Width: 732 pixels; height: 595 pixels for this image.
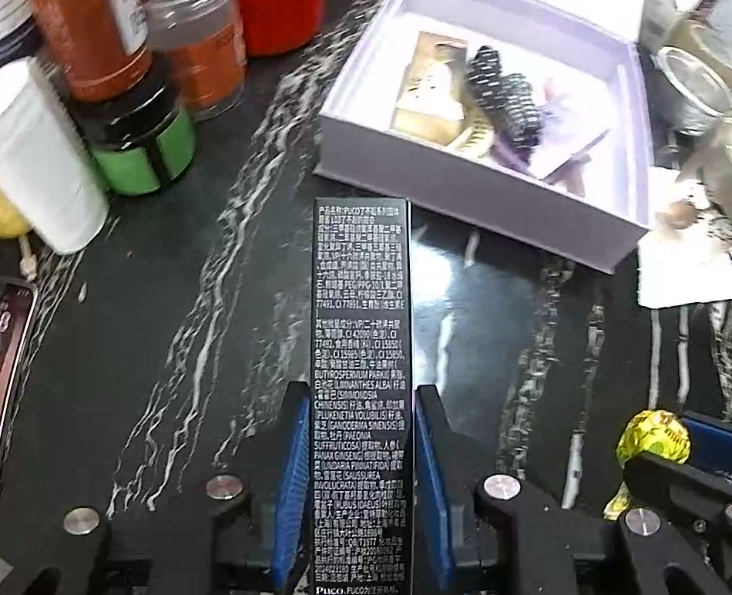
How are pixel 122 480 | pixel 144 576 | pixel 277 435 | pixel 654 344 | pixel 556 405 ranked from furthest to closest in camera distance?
pixel 654 344, pixel 556 405, pixel 122 480, pixel 277 435, pixel 144 576

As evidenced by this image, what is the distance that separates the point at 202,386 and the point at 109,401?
0.059 m

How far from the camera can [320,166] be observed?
1.019 ft

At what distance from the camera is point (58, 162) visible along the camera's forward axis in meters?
0.221

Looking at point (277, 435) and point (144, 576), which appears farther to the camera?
point (277, 435)

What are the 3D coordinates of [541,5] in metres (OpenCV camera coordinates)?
(0.158, -0.257, 0.341)

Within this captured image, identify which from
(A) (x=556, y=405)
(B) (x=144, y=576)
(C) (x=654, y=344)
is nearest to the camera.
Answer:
(B) (x=144, y=576)

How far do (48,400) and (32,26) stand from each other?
0.226 m

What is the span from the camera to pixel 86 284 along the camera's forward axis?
26.9cm

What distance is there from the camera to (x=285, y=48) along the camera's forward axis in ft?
1.167

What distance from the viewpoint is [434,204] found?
30.6 cm

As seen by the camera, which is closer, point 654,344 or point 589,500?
point 589,500

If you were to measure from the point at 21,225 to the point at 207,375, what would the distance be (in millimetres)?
169

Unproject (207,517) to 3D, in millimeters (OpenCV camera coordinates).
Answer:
(-27, 38, 71)

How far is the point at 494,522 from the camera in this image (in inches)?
2.91

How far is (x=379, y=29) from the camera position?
1.076ft

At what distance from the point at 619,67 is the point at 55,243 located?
0.488 metres

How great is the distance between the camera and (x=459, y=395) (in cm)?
26.5

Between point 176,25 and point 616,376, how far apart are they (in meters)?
0.360

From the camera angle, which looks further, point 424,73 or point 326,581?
point 424,73

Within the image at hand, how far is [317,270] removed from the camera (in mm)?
117

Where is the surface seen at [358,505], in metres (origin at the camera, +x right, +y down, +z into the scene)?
(-0.002, 0.050, 0.106)

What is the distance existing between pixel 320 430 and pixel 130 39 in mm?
234
